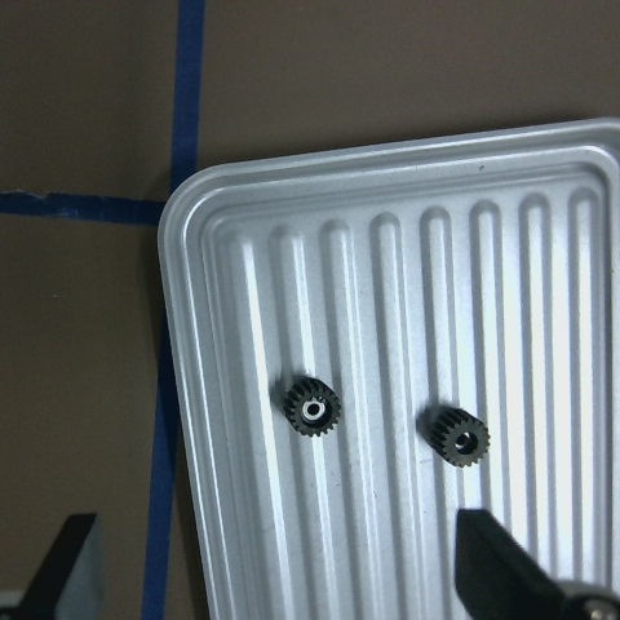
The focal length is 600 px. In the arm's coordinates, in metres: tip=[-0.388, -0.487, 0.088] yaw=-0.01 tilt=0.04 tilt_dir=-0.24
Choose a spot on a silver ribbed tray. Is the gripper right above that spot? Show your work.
Silver ribbed tray: pixel (537, 207)
Spot straight below the gripper: (249, 419)
Error right in the picture ≈ 0.118 m
Error up in the picture ≈ 0.086 m
Picture right, in the arm's axes = (cos(yaw), sin(yaw)) = (cos(-0.01), sin(-0.01)) = (1.000, -0.010)
Picture up, in the arm's axes = (-sin(yaw), cos(yaw)) = (0.010, 1.000)
Move = error right × picture right + error up × picture up = 0.118 × (1.000, -0.010) + 0.086 × (0.010, 1.000) = (0.119, 0.085) m
Target = tip + move = (-0.388, -0.487) + (0.119, 0.085) = (-0.269, -0.402) m
Distance to move = √(0.119² + 0.085²) = 0.146 m
Lined up (within 0.02 m)? 0.146 ≥ 0.02, so no
